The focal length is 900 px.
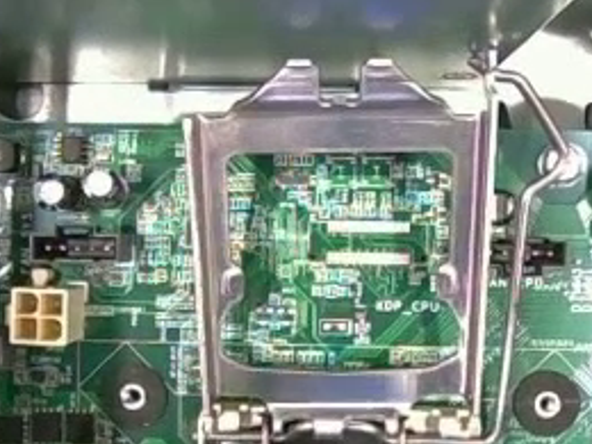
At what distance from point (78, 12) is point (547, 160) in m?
0.088

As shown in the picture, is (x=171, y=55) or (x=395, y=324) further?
(x=395, y=324)

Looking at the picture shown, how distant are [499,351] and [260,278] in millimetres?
45

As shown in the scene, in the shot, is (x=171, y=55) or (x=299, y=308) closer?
(x=171, y=55)

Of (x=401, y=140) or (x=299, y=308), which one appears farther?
(x=299, y=308)

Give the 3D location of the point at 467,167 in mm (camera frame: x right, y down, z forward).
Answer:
(27, -9, 142)

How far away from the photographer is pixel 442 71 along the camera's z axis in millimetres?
152

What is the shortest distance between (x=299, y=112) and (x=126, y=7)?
0.034 metres

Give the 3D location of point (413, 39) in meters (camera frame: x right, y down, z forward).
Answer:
(0.017, -0.026, 0.130)

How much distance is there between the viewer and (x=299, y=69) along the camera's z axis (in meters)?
0.134

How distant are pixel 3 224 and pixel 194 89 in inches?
1.70

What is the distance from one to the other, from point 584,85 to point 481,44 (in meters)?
0.049

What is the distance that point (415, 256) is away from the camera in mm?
165

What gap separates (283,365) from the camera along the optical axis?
0.534ft

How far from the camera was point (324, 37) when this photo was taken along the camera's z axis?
0.424 ft

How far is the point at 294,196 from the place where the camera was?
16.5 centimetres

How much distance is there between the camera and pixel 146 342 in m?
0.165

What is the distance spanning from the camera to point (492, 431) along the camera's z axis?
162mm

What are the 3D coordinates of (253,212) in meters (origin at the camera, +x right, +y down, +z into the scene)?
(-0.008, -0.002, 0.165)

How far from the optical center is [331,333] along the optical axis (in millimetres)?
165
